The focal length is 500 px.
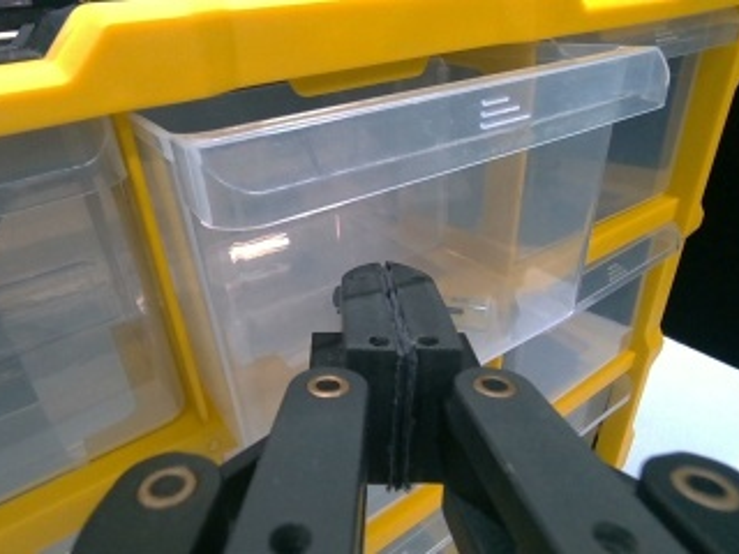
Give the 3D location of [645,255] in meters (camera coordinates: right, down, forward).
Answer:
(0.130, -0.010, 0.248)

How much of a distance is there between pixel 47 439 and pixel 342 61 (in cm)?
11.2

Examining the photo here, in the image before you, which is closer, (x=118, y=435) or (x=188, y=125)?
(x=188, y=125)

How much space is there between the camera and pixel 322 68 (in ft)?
0.359

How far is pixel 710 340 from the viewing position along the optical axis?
1.946 feet

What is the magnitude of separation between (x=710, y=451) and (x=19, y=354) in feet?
1.454

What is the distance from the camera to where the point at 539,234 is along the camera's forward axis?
18.9 cm

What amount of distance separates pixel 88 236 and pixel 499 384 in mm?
85

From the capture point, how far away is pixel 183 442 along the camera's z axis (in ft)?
0.422

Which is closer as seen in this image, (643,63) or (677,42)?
(643,63)

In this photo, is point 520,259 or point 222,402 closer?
point 222,402

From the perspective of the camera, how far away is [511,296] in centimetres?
19.2

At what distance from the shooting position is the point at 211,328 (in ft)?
0.368

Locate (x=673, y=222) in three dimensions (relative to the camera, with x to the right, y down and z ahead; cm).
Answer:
(15.0, -2.7, 25.9)

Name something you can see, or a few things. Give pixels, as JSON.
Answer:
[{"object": "clear drawer", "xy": [384, 218]}]

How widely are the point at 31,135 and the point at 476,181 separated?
0.417ft

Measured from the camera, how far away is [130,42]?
0.083 meters

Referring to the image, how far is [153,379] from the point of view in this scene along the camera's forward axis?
0.124 metres
